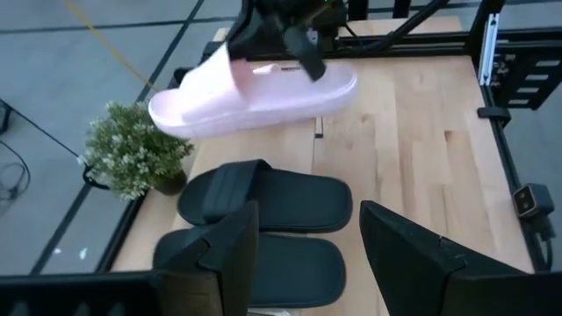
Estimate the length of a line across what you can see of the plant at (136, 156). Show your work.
Actual span ≈ 14.6 cm
Endpoints: (95, 120), (164, 180)
Apparent span = √((164 − 95)² + (180 − 120)²) = 91 px
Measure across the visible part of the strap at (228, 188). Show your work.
Actual span ≈ 9.7 cm
Endpoints: (205, 220), (250, 160)
Apparent span = √((250 − 205)² + (220 − 160)²) = 75 px
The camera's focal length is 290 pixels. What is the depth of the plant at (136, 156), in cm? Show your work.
Depth = focal length × actual span / apparent span = 290 × 14.6 / 91 = 46.5 cm
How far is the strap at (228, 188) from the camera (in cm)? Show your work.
Depth = focal length × actual span / apparent span = 290 × 9.7 / 75 = 37.5 cm
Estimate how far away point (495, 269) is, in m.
0.06
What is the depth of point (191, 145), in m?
0.54
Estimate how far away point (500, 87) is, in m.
0.78
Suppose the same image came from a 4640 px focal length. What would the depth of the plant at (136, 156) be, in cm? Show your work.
Depth = focal length × actual span / apparent span = 4640 × 14.6 / 91 = 744.4 cm
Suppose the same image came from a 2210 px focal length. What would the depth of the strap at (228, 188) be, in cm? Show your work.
Depth = focal length × actual span / apparent span = 2210 × 9.7 / 75 = 285.8 cm
